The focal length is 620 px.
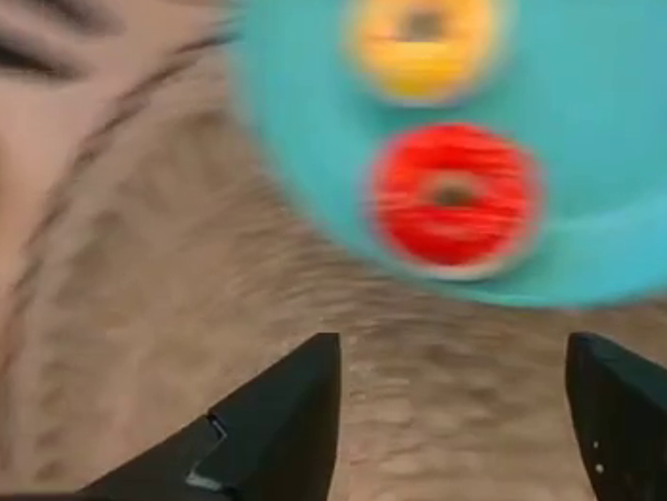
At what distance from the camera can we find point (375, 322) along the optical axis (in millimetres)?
220

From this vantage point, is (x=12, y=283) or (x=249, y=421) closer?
(x=249, y=421)

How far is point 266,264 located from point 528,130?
0.108 meters

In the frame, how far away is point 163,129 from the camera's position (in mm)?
262

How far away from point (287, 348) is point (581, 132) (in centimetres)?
12.9

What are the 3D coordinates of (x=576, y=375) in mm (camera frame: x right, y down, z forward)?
(40, 21, 99)

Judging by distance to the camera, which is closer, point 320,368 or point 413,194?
point 320,368

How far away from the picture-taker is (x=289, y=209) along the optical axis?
0.773 ft

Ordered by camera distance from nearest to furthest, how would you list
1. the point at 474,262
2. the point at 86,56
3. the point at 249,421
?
the point at 249,421 < the point at 474,262 < the point at 86,56

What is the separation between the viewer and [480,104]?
19.5 cm

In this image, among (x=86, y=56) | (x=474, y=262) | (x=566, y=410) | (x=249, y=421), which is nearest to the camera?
(x=249, y=421)

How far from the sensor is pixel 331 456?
0.096 meters

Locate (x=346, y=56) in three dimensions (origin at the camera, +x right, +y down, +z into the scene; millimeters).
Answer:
(5, -65, 211)

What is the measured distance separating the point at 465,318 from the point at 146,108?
0.157 m

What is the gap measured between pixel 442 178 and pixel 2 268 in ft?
0.772

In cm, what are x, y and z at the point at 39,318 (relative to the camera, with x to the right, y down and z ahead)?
(-13.2, 3.1, 29.6)

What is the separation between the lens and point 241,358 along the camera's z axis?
246 millimetres

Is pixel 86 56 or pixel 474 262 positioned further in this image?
pixel 86 56

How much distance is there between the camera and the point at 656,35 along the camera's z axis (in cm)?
17.2

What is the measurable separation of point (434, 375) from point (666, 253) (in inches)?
3.41

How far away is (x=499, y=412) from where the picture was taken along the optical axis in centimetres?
20.0

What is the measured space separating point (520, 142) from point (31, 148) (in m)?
0.228

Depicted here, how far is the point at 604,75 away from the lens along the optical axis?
17.9cm
